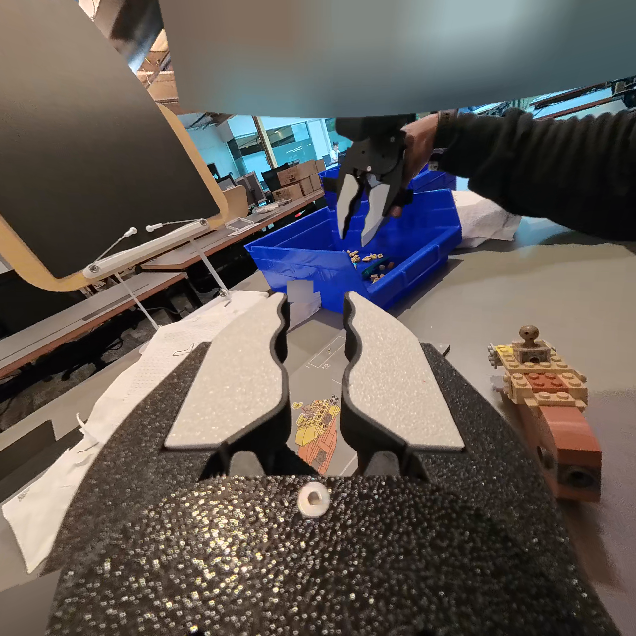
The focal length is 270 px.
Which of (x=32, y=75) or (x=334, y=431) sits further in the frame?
(x=32, y=75)

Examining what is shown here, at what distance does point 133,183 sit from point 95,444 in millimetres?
411

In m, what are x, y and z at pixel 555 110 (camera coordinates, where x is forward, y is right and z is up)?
(2.967, 2.643, 2.308)

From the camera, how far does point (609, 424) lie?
168 millimetres

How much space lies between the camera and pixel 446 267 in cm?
40.0

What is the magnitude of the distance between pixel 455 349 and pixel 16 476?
503mm

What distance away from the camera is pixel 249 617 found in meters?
0.04

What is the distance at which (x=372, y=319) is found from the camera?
105mm

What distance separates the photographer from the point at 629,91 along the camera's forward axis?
2.57 m

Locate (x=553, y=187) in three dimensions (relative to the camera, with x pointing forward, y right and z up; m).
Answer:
(0.319, 0.282, 0.156)

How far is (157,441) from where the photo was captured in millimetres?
62

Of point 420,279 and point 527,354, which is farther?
point 420,279

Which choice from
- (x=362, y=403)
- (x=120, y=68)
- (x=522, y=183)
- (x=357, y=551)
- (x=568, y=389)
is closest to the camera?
(x=357, y=551)

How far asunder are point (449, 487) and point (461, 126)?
1.430ft

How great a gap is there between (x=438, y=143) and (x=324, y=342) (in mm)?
314

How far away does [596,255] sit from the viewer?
0.31 metres

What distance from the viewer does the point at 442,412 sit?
2.75 inches

